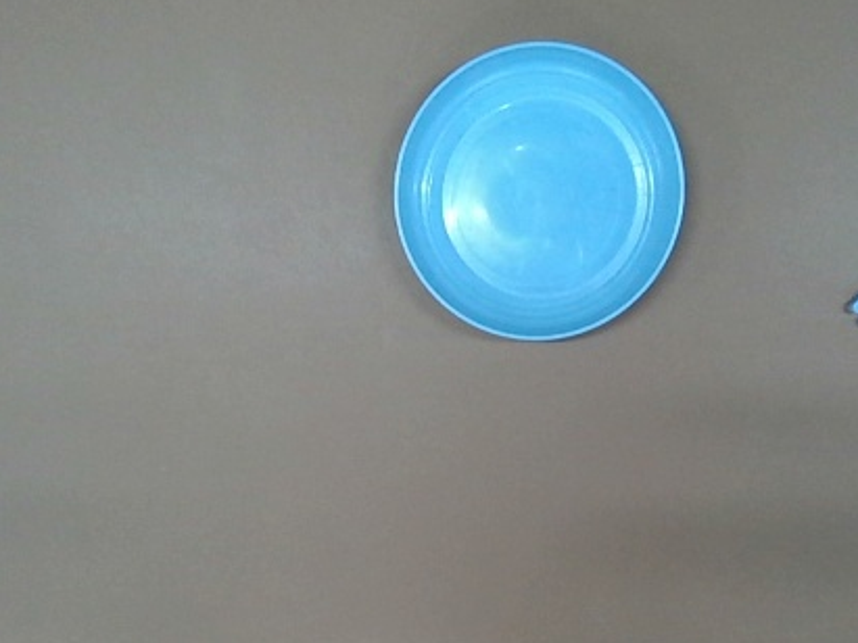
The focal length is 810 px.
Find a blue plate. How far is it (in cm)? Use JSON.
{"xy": [537, 188], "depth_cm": 57.4}
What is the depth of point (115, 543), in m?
0.645
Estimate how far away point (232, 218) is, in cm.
59.4
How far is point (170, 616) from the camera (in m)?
0.653
